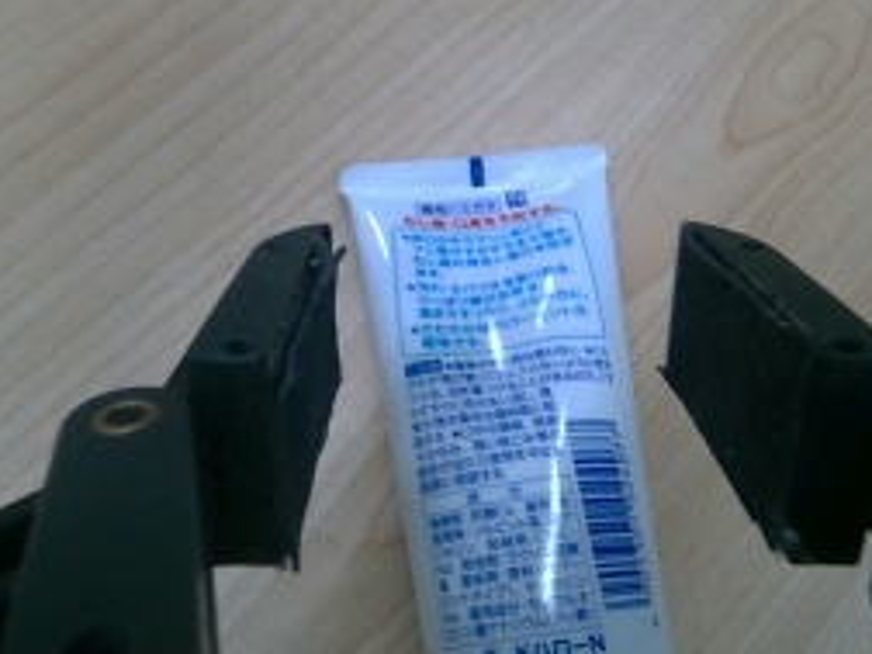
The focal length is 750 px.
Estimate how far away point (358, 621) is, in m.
0.15
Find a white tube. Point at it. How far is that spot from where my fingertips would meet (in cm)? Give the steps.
Where the fingertips would meet: at (490, 289), depth ~ 11.4 cm
White tube: at (506, 396), depth ~ 15.9 cm
Forward = object depth - fingertip depth = 15.9 - 11.4 = 4.5 cm
Right of the fingertips ~ 0.8 cm
Down from the fingertips ~ 2.6 cm
Straight-line distance = sqrt(forward**2 + right**2 + down**2) = sqrt(4.5**2 + 0.8**2 + 2.6**2) = 5.3 cm
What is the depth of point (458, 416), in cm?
15.8
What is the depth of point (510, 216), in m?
0.17
